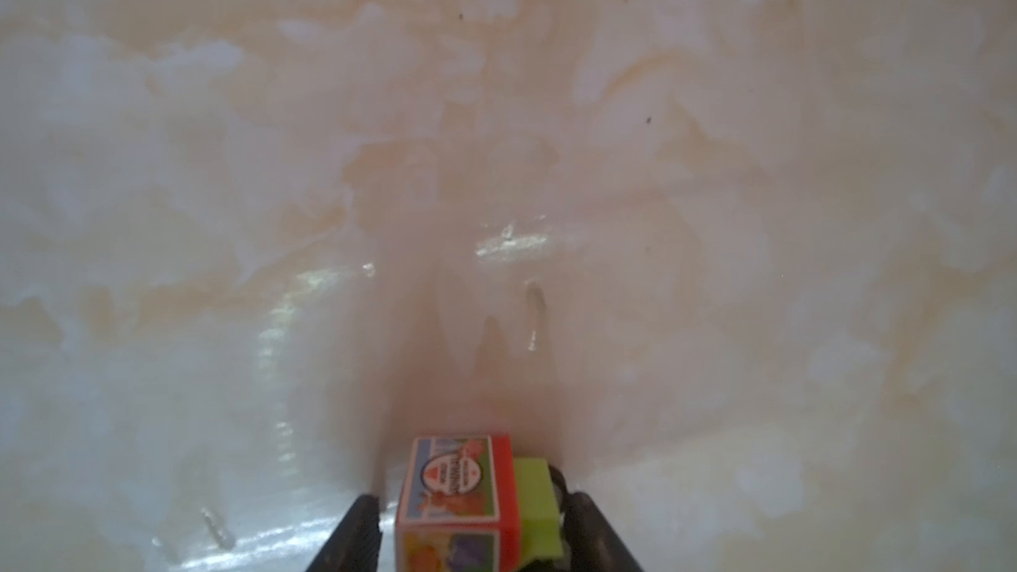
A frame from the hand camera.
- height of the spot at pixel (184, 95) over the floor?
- It's 0 mm up.
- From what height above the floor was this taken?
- The camera is at 92 mm.
